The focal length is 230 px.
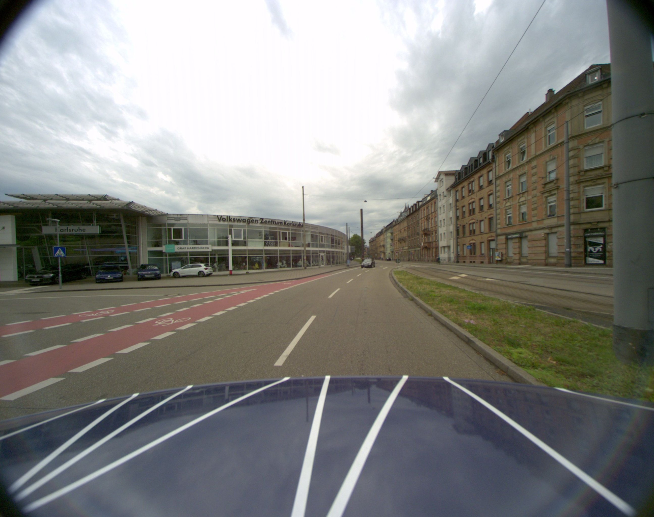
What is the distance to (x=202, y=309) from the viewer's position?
28.7ft

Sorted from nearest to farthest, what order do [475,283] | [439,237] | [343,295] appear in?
[343,295], [475,283], [439,237]

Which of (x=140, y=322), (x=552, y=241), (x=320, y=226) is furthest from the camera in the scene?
(x=320, y=226)

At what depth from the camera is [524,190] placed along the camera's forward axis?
2696 cm

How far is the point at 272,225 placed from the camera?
104 feet

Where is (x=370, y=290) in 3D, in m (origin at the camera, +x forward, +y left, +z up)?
(11.75, -2.17, -1.51)

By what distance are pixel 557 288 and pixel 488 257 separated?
26.5 m

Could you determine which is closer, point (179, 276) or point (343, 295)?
point (343, 295)

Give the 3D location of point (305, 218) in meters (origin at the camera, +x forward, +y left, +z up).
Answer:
(34.53, 3.38, 6.32)

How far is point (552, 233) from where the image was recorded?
74.4ft

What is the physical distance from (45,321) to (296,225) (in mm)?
28135

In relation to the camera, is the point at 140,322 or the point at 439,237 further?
the point at 439,237

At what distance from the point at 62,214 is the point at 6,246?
6.00 meters

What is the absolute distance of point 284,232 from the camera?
108ft

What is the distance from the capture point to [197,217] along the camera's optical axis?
2718 cm

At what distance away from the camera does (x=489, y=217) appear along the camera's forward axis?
3271 cm

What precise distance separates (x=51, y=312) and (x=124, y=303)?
2.20 m

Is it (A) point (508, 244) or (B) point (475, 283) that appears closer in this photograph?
(B) point (475, 283)

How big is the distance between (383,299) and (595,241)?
23595mm

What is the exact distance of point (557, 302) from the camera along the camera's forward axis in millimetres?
7581

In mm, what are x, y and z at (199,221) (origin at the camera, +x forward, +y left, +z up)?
(27250, 15250, 4727)

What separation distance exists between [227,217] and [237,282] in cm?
1239

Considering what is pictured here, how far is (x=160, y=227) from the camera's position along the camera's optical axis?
2825 cm
